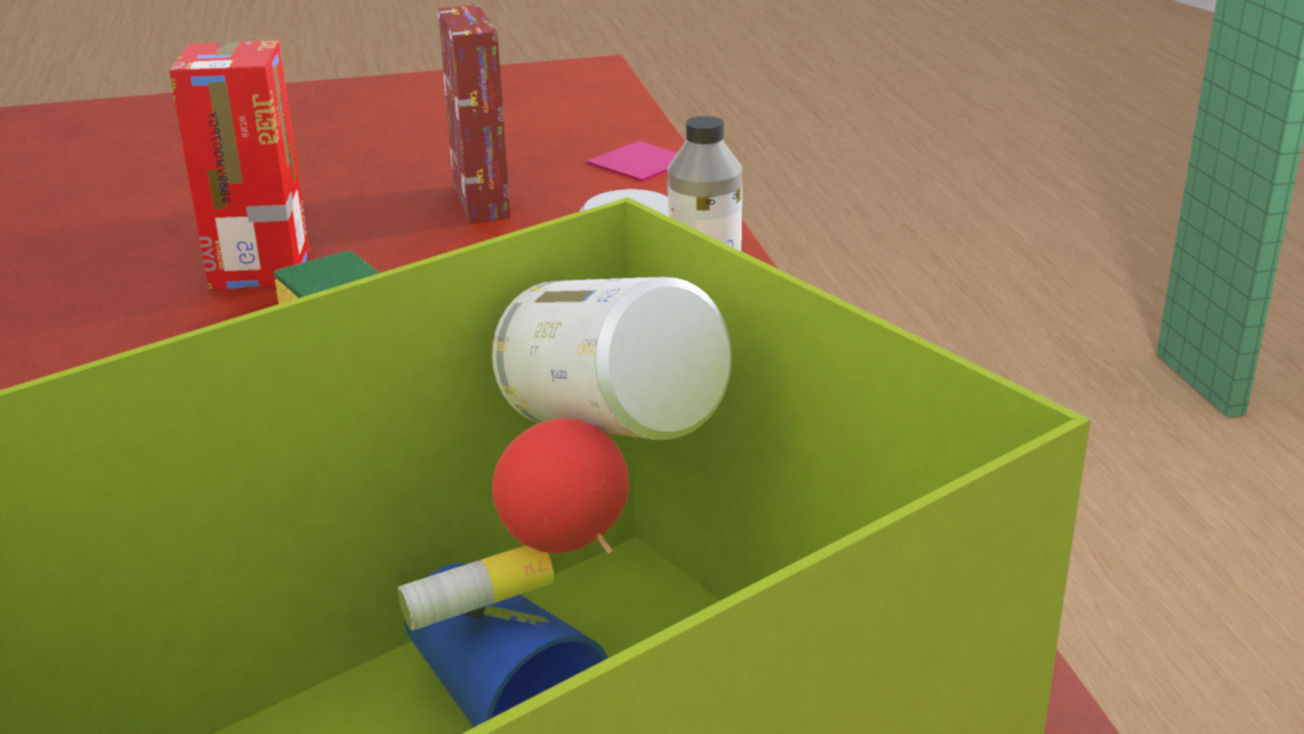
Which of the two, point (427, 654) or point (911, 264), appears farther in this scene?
point (911, 264)

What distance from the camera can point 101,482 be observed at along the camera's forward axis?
64.5 cm

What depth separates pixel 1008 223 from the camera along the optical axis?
3.096 meters

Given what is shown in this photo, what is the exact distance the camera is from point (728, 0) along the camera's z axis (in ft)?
15.438

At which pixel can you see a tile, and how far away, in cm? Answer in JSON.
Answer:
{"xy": [635, 160], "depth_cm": 143.2}

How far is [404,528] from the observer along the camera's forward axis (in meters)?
0.764

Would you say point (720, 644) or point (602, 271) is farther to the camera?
point (602, 271)

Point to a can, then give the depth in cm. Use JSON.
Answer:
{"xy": [615, 355], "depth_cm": 64.5}

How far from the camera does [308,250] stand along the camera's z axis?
126.0cm

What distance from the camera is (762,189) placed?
10.775 ft

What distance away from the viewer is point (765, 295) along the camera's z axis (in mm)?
704

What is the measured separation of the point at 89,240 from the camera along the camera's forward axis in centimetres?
129.0

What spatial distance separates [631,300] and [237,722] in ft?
1.003

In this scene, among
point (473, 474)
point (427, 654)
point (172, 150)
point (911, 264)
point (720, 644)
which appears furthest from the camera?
point (911, 264)

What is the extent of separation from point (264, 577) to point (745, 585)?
25.5 cm

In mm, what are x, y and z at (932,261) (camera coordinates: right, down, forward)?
(565, -213, 2934)

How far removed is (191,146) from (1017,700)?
31.25 inches

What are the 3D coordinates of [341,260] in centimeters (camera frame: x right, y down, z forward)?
(-24.8, -8.5, 116.5)

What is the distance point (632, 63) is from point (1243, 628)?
2649 mm
